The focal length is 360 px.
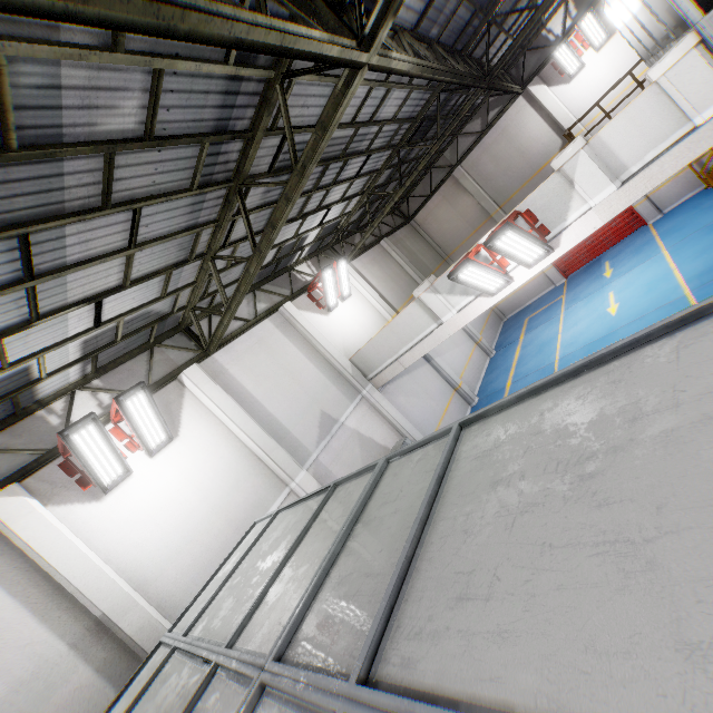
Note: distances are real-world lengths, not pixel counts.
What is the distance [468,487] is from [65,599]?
7499mm

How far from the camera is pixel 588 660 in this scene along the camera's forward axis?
1.09 meters

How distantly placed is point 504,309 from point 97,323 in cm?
1962

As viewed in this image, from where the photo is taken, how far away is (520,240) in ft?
23.2

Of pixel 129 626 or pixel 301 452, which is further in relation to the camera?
pixel 301 452

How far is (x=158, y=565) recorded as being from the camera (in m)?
6.90

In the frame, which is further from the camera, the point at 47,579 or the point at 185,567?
the point at 185,567

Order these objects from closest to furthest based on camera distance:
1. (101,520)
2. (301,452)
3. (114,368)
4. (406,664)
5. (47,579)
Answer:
1. (406,664)
2. (47,579)
3. (101,520)
4. (114,368)
5. (301,452)

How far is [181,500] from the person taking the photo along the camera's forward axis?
7.63 metres

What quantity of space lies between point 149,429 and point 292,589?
586 centimetres

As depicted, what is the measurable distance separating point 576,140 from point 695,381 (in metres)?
6.79

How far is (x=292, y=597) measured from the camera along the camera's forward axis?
3002mm

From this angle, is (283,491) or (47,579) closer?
(47,579)

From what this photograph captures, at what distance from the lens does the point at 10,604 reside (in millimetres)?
5668

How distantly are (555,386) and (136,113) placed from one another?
5077mm

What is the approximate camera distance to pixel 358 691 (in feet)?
5.28

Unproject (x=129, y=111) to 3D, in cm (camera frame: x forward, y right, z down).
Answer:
(394, -250, -270)

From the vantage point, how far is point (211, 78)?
4.40 meters

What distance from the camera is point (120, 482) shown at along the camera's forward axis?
721 cm

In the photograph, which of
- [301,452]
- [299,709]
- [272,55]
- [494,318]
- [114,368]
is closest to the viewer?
[299,709]

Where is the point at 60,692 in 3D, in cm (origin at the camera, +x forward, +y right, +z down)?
(551, -457, 519)

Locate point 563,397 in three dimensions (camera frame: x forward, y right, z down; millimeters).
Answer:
(2260, 1310, 258)

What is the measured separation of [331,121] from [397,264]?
12.7 meters
